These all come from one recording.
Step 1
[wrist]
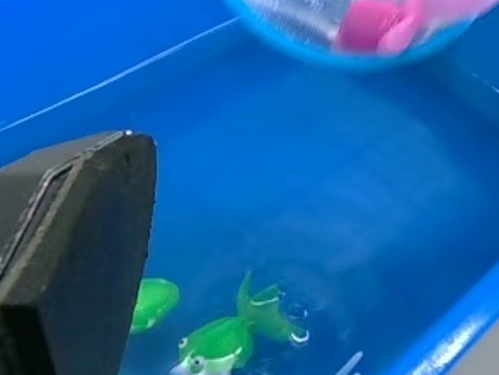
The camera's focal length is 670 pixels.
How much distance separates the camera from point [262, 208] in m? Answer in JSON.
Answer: {"answer_m": 0.251}
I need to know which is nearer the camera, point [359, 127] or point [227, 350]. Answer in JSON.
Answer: {"answer": "point [227, 350]"}
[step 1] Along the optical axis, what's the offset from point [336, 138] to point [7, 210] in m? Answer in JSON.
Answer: {"answer_m": -0.207}
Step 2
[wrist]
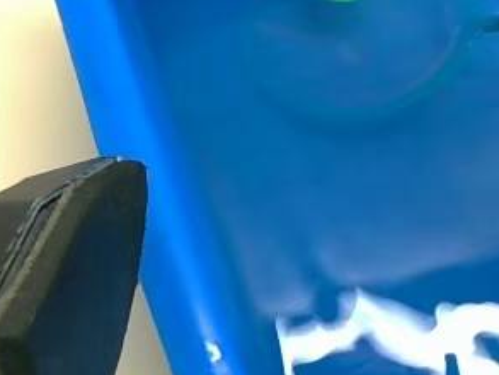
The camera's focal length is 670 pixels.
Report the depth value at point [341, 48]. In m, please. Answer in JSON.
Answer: {"answer_m": 0.188}
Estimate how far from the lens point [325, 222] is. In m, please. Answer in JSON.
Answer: {"answer_m": 0.167}
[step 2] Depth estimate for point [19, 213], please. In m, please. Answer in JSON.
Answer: {"answer_m": 0.075}
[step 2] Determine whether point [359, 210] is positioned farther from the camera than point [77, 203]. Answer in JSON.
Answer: {"answer": true}
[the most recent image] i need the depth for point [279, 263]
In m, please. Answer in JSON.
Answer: {"answer_m": 0.164}
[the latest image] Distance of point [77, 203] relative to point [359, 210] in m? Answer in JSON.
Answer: {"answer_m": 0.102}
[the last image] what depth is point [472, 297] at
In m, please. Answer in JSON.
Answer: {"answer_m": 0.153}
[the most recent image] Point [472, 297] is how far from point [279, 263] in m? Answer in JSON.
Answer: {"answer_m": 0.047}
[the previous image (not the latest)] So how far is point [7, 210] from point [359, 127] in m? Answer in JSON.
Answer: {"answer_m": 0.225}
